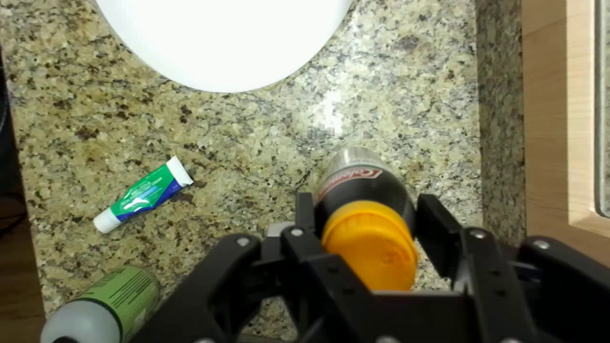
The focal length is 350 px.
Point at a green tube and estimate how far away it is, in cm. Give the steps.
Position in the image: (143, 196)
Edge pixels: (96, 228), (184, 168)
Apparent size = √((184 - 96)² + (228 - 168)²) = 107 px
Actual size ≈ 11.8 cm
Depth = focal length · actual size / apparent size = 350 · 11.8 / 107 = 38.6 cm
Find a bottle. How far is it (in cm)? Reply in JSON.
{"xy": [362, 190], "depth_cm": 15.0}
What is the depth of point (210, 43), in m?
0.398
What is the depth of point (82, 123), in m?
0.408
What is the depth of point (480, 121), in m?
0.399
